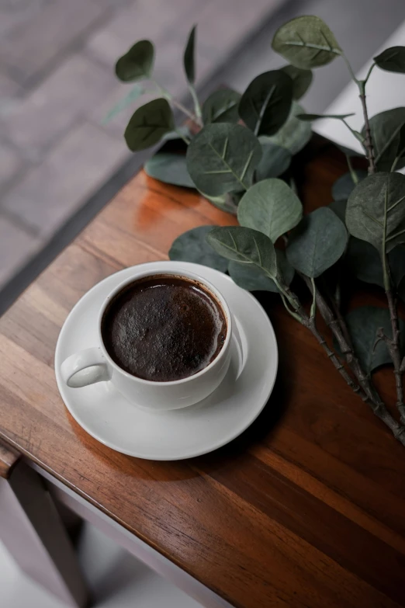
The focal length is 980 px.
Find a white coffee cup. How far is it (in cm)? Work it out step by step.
Location: (141, 387)
Edges: (62, 376), (230, 347)
Span in pixels = √((230 - 62)² + (376 - 347)²) = 170 px
Physical span ≈ 10.9 cm
Distance = focal length · physical span / span in pixels = 980 · 10.9 / 170 = 62.8 cm
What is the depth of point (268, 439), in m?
0.665
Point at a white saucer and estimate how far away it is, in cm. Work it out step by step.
Location: (179, 422)
Edges: (61, 395), (275, 366)
Span in pixels = √((275 - 61)² + (395 - 366)²) = 216 px
Physical span ≈ 14.5 cm
Distance = focal length · physical span / span in pixels = 980 · 14.5 / 216 = 65.8 cm
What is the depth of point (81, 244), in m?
0.756
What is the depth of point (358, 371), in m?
0.675
